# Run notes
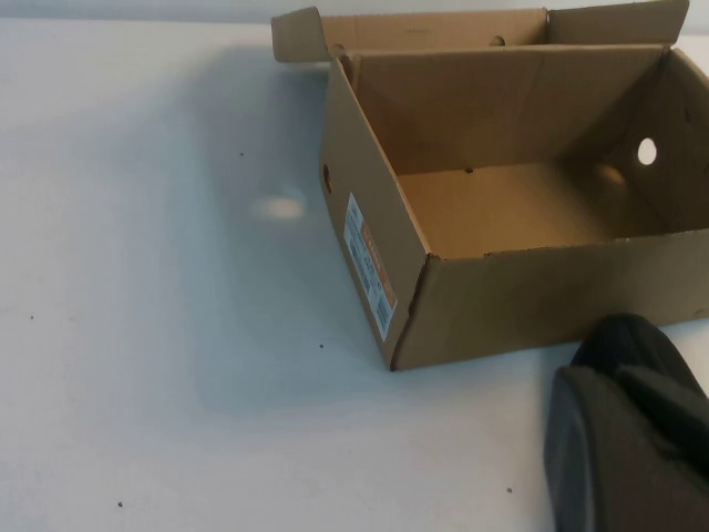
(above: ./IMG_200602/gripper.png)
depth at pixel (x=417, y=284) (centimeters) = 40.5
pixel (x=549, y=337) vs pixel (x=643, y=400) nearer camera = pixel (x=643, y=400)
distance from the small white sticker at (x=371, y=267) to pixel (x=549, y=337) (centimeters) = 14.4
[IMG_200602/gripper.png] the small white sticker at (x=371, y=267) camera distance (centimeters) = 48.1
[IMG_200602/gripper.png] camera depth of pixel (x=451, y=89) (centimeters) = 55.0
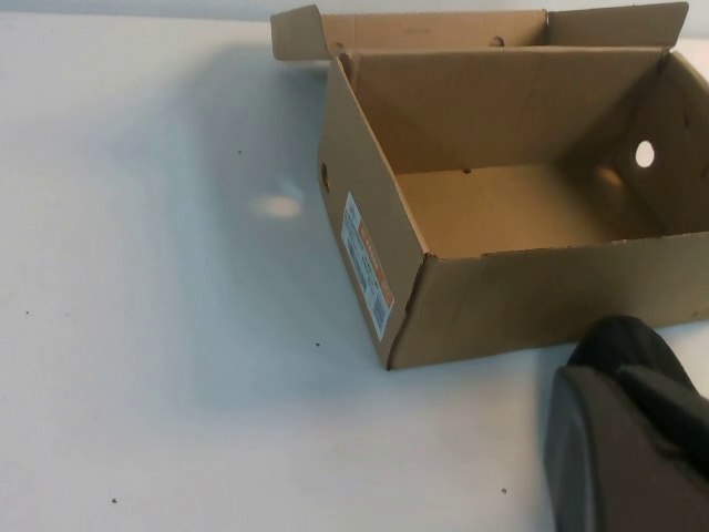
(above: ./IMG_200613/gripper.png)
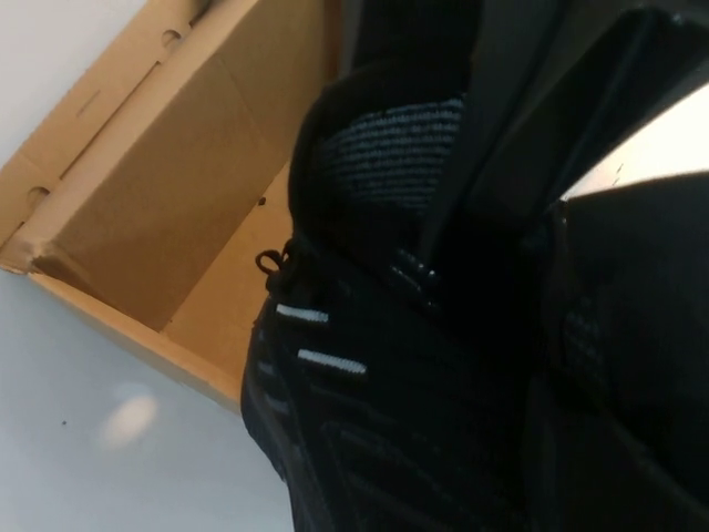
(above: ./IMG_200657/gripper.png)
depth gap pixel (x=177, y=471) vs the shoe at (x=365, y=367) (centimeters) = 28.5
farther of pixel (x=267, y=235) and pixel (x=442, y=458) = pixel (x=267, y=235)
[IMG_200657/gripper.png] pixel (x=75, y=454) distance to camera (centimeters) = 46.9
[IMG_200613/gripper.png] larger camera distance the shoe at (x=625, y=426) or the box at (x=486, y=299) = box
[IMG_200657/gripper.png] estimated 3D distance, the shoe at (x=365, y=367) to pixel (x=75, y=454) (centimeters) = 38.1
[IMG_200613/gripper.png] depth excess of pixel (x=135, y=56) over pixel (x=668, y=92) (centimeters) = 10.0
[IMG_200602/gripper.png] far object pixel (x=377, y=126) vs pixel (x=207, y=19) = pixel (x=207, y=19)
